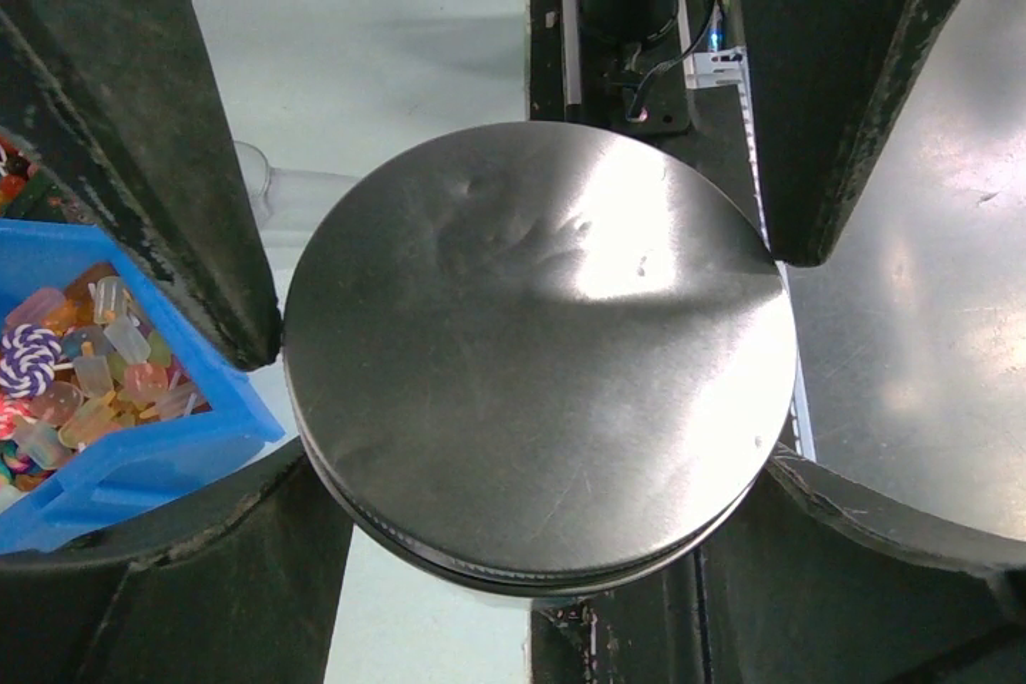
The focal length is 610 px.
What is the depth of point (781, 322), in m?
0.099
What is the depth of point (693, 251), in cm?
10.3
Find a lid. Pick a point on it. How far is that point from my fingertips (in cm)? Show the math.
Where the fingertips would meet: at (537, 416), depth: about 14.9 cm
Lid: at (540, 331), depth: about 9.6 cm
Forward = object depth - fingertip depth = 9.6 - 14.9 = -5.3 cm
Right of the fingertips: about 0.1 cm
Down from the fingertips: about -2.0 cm
Distance = sqrt(forward^2 + right^2 + down^2) = sqrt((-5.3)^2 + 0.1^2 + (-2.0)^2) = 5.7 cm
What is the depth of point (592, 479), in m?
0.086
